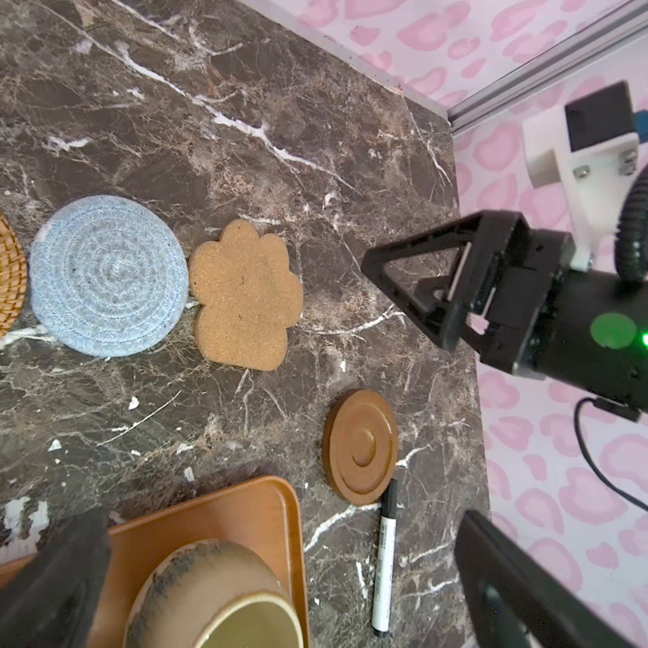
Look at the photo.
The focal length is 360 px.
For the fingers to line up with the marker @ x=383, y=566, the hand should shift eleven centimetres right.
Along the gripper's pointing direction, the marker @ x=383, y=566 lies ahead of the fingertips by seventeen centimetres.
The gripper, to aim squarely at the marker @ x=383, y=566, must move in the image down.
